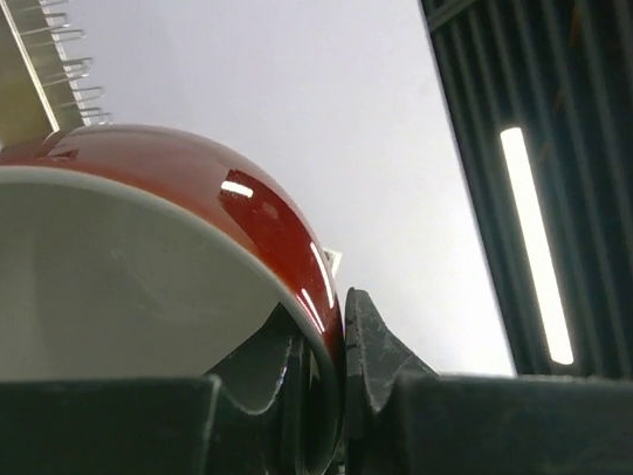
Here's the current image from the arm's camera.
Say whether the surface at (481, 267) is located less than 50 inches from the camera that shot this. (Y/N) Y
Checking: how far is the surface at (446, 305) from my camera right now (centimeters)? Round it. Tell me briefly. The surface at (446, 305) lies at roughly 89 centimeters from the camera.
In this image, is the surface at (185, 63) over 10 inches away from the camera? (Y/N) Y
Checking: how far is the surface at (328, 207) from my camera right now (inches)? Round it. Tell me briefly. The camera is separated from the surface at (328, 207) by 32 inches.
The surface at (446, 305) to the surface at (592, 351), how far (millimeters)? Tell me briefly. From the surface at (446, 305) to the surface at (592, 351) it is 1732 millimeters.
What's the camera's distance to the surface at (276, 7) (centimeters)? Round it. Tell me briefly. The surface at (276, 7) appears at a camera distance of 77 centimeters.
